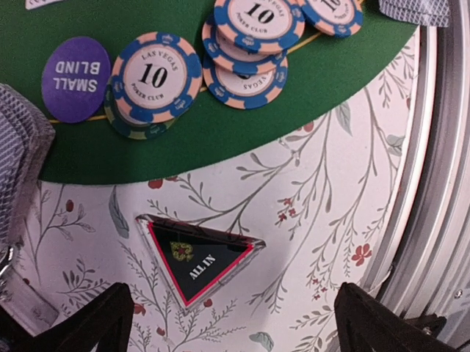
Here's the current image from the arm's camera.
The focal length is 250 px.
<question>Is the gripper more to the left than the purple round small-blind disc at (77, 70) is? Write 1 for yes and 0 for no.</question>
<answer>0</answer>
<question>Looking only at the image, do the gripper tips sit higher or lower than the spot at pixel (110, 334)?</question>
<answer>higher</answer>
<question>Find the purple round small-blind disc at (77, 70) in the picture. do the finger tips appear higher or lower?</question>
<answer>lower</answer>
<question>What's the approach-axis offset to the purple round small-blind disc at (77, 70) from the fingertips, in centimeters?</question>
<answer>5.5cm</answer>
